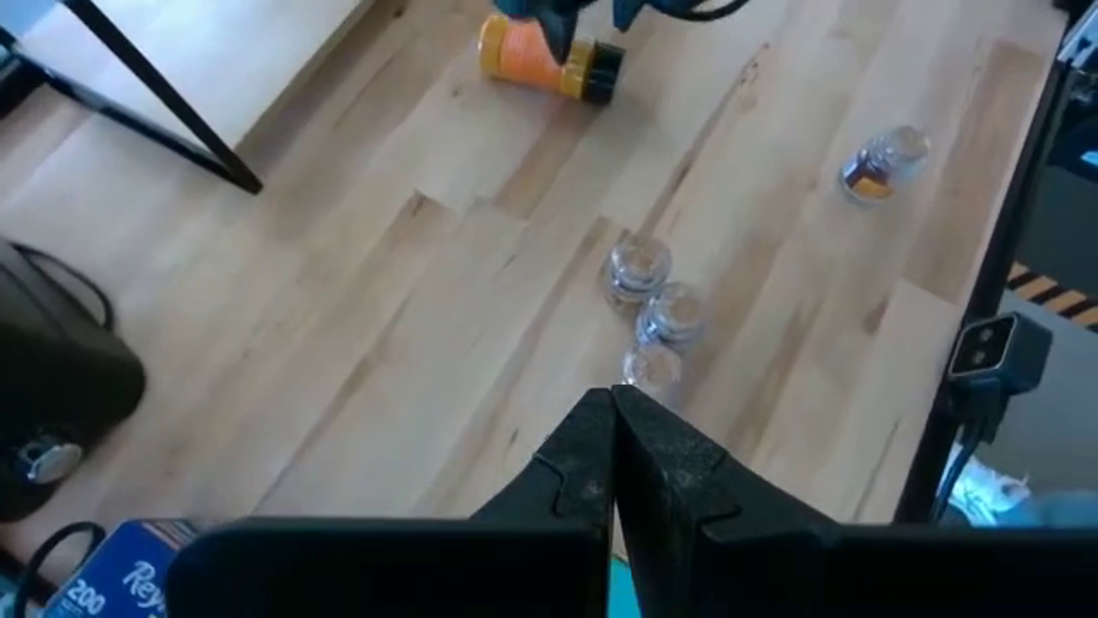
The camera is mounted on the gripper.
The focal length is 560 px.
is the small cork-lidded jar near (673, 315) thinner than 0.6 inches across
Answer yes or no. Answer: No
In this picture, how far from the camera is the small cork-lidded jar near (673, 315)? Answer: The camera is 34.7 centimeters from the small cork-lidded jar near (673, 315).
